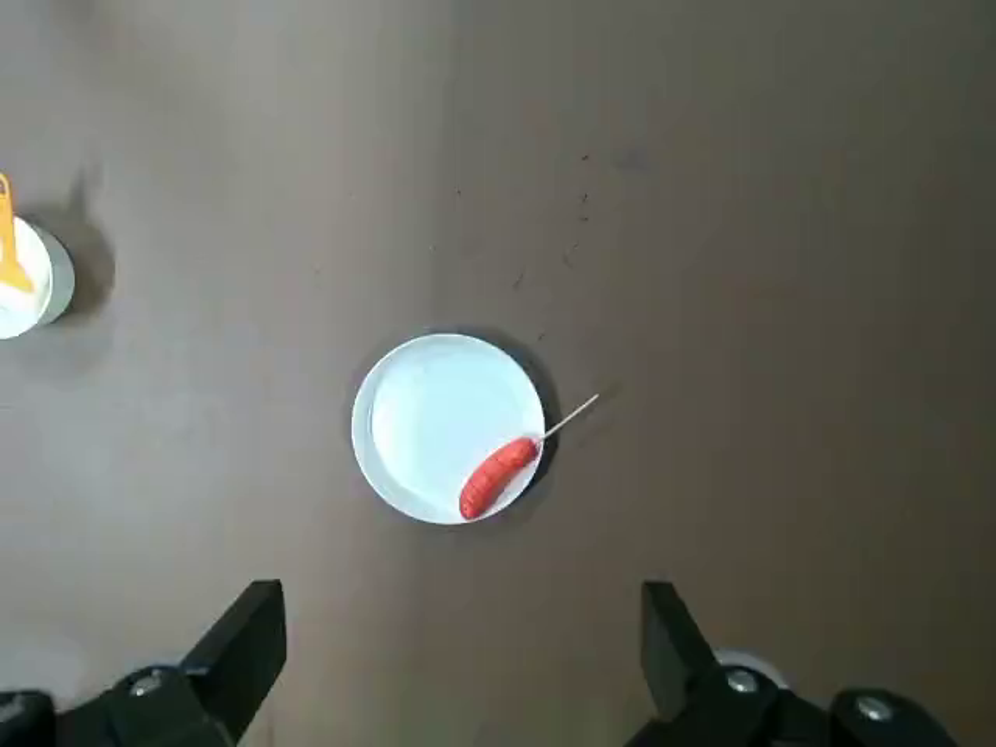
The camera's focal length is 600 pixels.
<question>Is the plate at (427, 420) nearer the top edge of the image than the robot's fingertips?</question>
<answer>Yes</answer>
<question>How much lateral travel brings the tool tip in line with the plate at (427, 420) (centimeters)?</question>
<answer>6.4 cm left</answer>
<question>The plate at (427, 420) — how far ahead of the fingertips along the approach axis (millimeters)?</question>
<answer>About 430 mm</answer>
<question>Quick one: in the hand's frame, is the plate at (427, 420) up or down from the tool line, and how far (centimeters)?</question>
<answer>3.9 cm down</answer>
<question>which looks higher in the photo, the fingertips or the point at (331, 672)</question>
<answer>The fingertips</answer>
